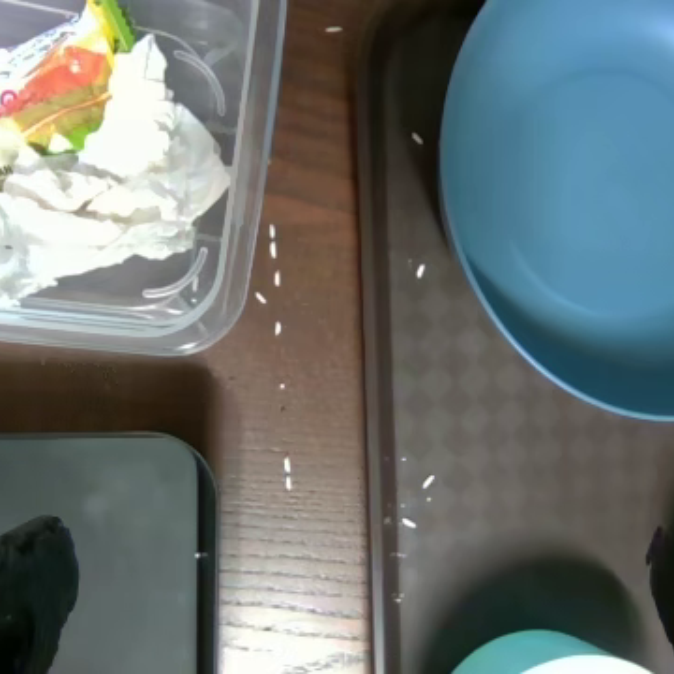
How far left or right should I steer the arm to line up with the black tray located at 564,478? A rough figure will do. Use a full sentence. The side-to-side move that centers the gripper on the black tray located at 564,478 is 10cm right.
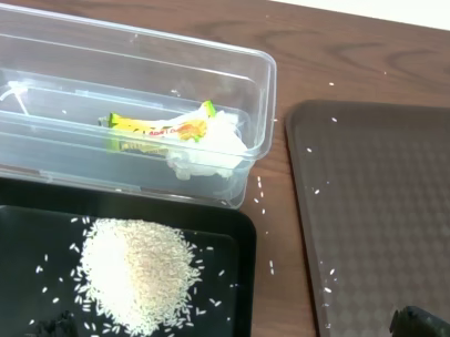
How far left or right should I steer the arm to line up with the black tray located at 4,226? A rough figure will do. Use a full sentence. The side-to-side move that centers the gripper on the black tray located at 4,226 is 22cm left.
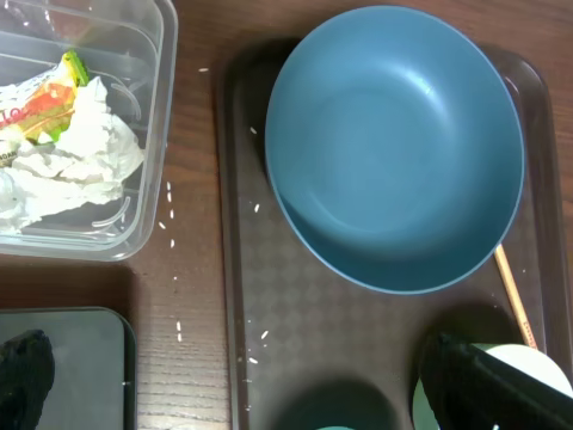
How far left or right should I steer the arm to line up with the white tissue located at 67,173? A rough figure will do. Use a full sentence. The side-to-side move that centers the gripper on the white tissue located at 67,173 is 10cm left.
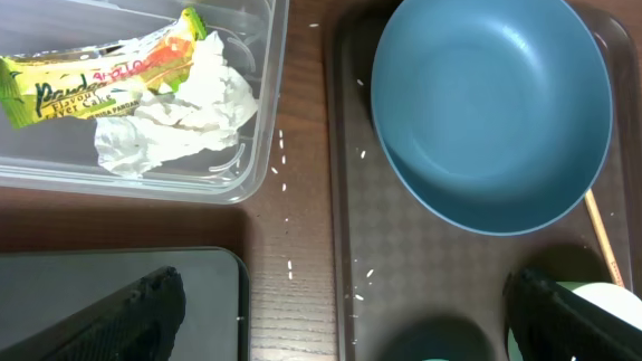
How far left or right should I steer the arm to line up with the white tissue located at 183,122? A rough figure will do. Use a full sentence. The side-to-side move that centers the gripper on the white tissue located at 183,122 is 10cm left.
